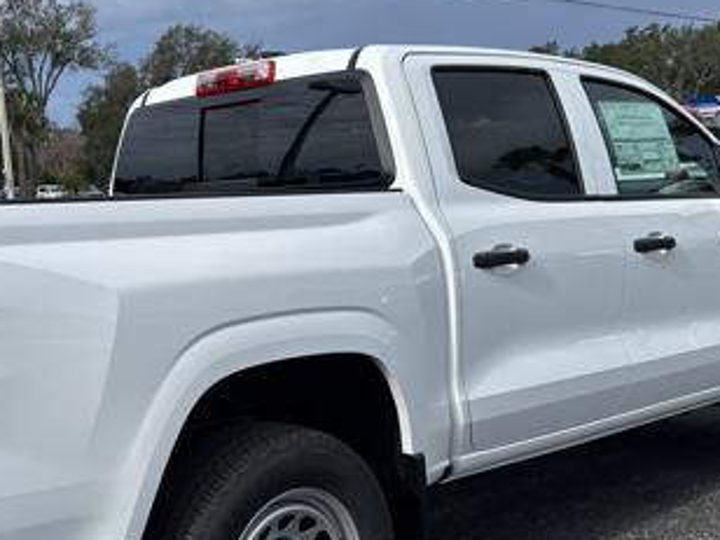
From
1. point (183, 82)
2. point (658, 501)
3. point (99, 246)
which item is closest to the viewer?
point (99, 246)

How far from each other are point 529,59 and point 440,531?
195 centimetres

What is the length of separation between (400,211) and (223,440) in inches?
35.6

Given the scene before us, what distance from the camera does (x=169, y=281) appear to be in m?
2.49

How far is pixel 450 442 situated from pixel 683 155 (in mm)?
1946

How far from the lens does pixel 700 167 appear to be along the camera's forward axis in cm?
460

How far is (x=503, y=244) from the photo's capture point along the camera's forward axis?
11.3 feet

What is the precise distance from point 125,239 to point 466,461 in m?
1.45

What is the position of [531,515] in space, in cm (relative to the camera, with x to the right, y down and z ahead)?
(74, 108, 467)

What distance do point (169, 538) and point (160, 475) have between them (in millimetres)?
190

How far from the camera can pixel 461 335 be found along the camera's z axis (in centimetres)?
329

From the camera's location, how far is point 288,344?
275cm

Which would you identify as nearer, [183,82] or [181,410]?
[181,410]

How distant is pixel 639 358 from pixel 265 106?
1.68m

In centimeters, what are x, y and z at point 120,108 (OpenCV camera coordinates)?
(-1207, -813, 5228)

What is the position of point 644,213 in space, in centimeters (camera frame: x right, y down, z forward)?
(106, -21, 411)

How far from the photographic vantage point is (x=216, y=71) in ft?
12.8

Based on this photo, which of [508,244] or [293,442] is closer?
[293,442]

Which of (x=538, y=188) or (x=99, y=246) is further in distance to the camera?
(x=538, y=188)

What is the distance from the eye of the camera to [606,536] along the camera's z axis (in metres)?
4.40

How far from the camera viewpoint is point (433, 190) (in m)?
3.31

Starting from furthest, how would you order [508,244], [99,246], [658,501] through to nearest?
[658,501], [508,244], [99,246]

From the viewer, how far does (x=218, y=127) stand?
3.92 metres
